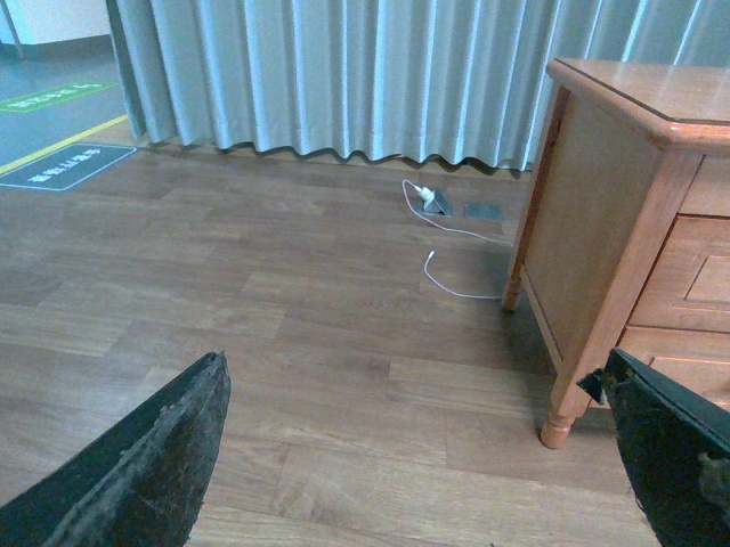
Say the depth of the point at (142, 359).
34.2 in, roughly.

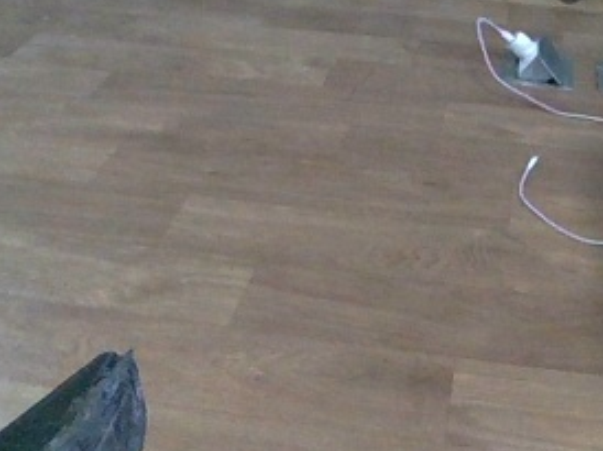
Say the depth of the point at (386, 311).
37.7 in, roughly.

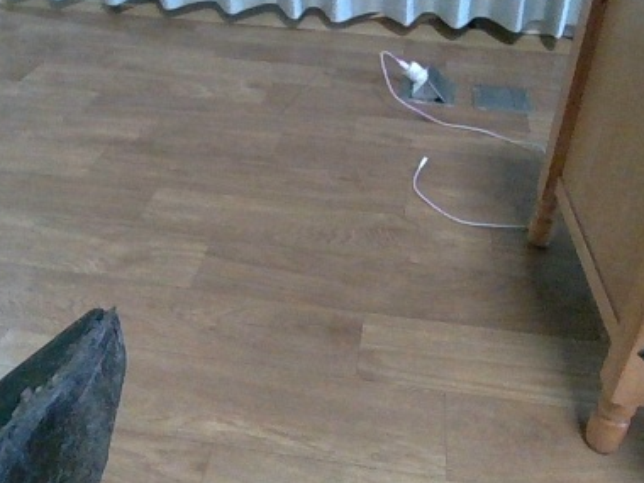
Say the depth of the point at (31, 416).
3.0 in, roughly.

